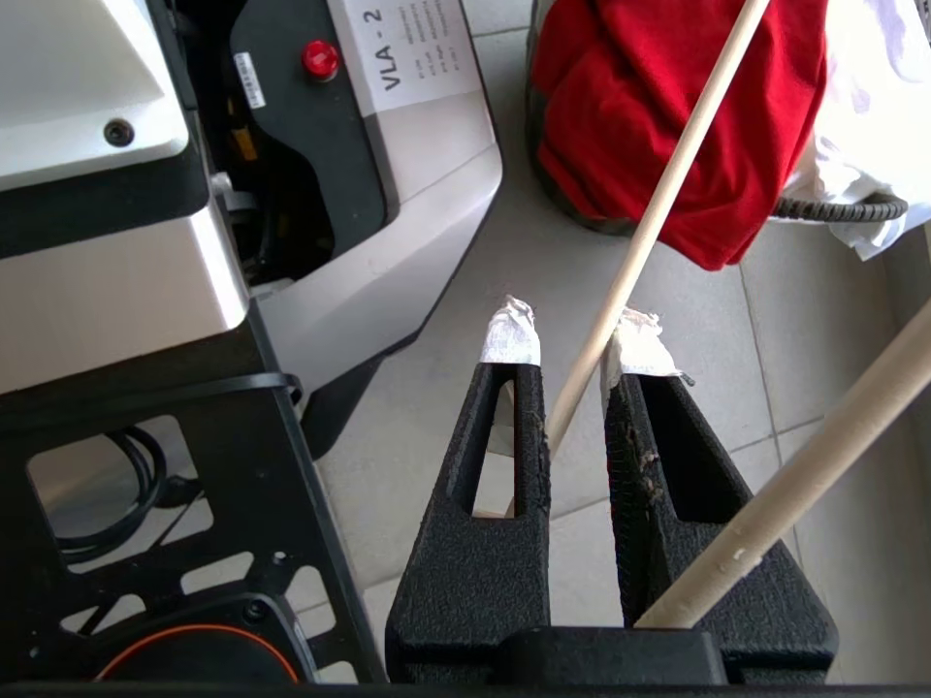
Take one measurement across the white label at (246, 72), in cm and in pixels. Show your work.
Real size ≈ 4.2 cm
Endpoints: (240, 52), (258, 107)
Size in pixels = sqrt((258 - 240)^2 + (107 - 52)^2) = 58 px
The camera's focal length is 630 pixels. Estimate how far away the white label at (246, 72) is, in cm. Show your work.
Depth = focal length * real size / size in pixels = 630 * 4.2 / 58 = 45.6 cm
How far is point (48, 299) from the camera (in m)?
0.25
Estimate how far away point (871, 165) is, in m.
0.45
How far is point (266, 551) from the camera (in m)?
0.28
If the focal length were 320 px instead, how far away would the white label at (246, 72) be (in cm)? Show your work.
Depth = focal length * real size / size in pixels = 320 * 4.2 / 58 = 23.2 cm
